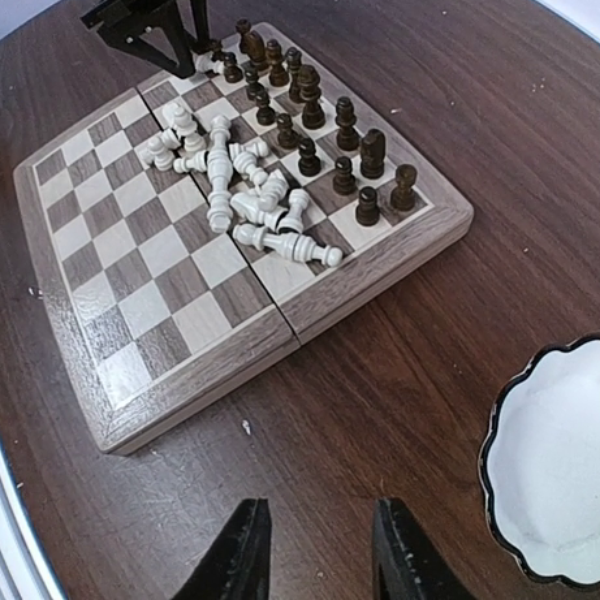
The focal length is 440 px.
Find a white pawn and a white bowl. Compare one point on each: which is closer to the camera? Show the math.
White pawn: pixel (294, 247), depth ≈ 26.0 cm
White bowl: pixel (588, 456), depth ≈ 21.9 cm
Depths: 21.9 < 26.0
Answer: white bowl
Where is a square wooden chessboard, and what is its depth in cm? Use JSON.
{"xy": [169, 313], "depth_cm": 26.7}
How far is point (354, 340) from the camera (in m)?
0.275
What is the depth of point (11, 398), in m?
0.279
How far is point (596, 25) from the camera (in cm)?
38.4
